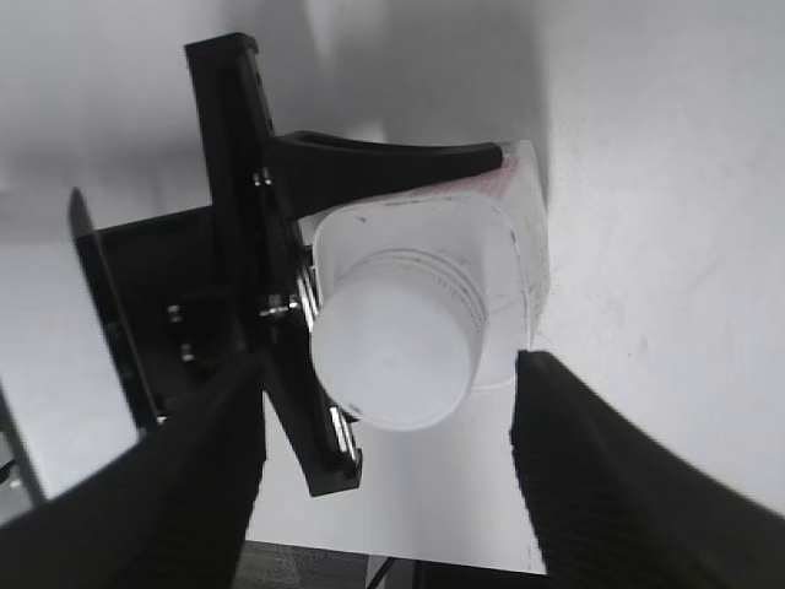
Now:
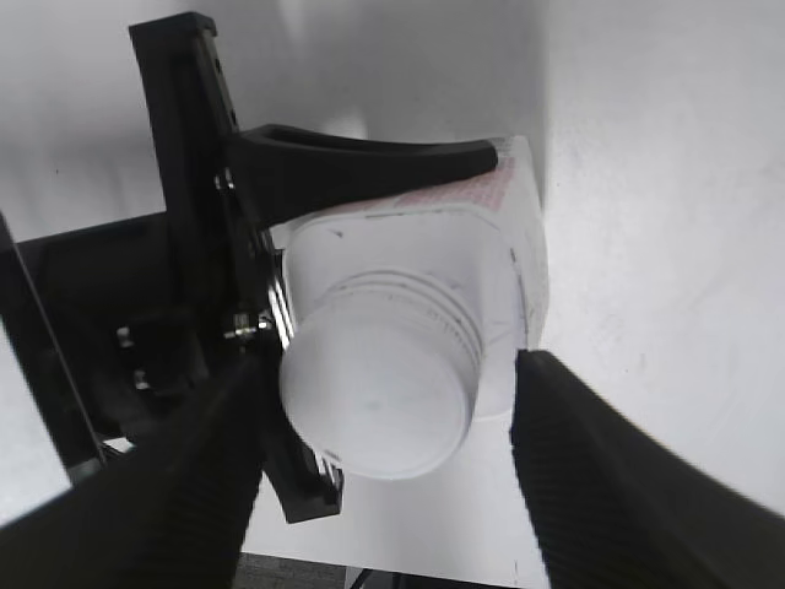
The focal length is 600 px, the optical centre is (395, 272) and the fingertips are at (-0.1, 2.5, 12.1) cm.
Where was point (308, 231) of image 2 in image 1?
[335, 218]
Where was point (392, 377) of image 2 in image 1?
[406, 335]
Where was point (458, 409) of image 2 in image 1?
[463, 361]
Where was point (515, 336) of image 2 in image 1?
[516, 308]
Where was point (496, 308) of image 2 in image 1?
[498, 282]
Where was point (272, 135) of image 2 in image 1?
[304, 139]
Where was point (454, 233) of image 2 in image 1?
[462, 216]
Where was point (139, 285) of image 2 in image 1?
[188, 267]
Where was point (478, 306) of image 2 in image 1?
[483, 279]
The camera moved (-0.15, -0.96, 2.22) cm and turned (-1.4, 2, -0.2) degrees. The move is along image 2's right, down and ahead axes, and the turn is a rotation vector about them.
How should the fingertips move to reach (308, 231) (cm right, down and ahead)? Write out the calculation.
In image 1: (335, 218)
Lens distortion: small
With the camera's turn undone = (335, 218) rotated by (1.4, -2, 0.2) degrees = (314, 203)
Shift in y = 203 - 231 = -28 px
Pixels from centre = 203 - 272 = -69 px
Depth = (focal length × move down - pixels from centre × move ahead) / shift = (600 × (-0.96) - (-69) × 2.22) / (-28) = (-576 - (-153.18)) / (-28) = -422.82 / (-28) = 15.1 cm
Right of the camera = (x - centre x) × depth / focal length = (308 - 395) × 15.1 / 600 = -2.2 cm
Down from the camera = (y - centre y) × depth / focal length = (231 - 272) × 15.1 / 600 = -1.0 cm
Offset = (right, down, depth) - fingertips = (-2.2, -1.0, 15.1) - (-0.1, 2.5, 12.1) = (-2.1, -3.5, 3.0) cm
If I closed now, would that point be between the fingertips? no
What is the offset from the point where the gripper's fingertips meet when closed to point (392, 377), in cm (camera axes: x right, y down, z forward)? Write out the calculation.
In image 1: (406, 335)
Lens distortion: small
With the camera's turn undone = (406, 335) rotated by (1.4, -2, 0.2) degrees = (385, 320)
Shift in y = 320 - 377 = -57 px
Pixels from centre = 320 - 272 = 48 px
Depth = (focal length × move down - pixels from centre × move ahead) / shift = (600 × (-0.96) - 48 × 2.22) / (-57) = (-576 - 106.56) / (-57) = -682.56 / (-57) = 12.0 cm
Right of the camera = (x - centre x) × depth / focal length = (392 - 395) × 12.0 / 600 = -0.1 cm
Down from the camera = (y - centre y) × depth / focal length = (377 - 272) × 12.0 / 600 = 2.1 cm
Offset = (right, down, depth) - fingertips = (-0.1, 2.1, 12.0) - (-0.1, 2.5, 12.1) = (0.0, -0.4, -0.1) cm
If I closed now, would that point be between the fingertips? yes
